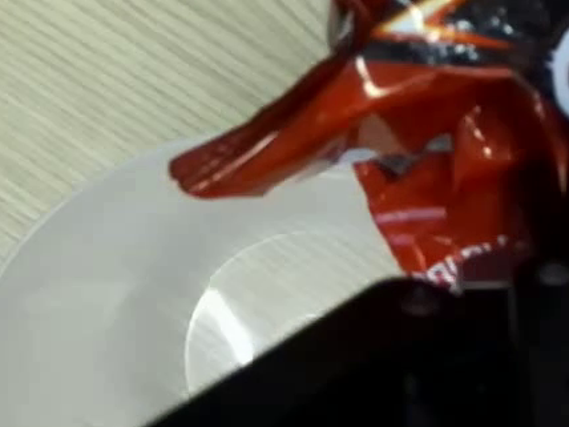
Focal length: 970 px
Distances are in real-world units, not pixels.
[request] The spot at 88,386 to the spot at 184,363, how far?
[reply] Roughly 4.4 cm.
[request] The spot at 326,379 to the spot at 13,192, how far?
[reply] Roughly 30.8 cm.
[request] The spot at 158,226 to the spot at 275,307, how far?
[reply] Roughly 6.8 cm.
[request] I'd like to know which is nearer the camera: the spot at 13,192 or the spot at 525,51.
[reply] The spot at 525,51.
